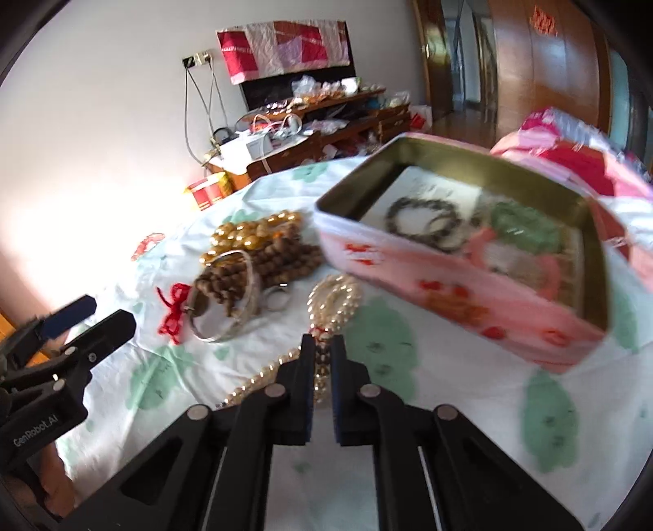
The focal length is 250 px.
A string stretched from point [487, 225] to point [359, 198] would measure 11.1 centimeters.
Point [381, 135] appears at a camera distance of 142.8 centimeters.
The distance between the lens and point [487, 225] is 16.9 centimeters.
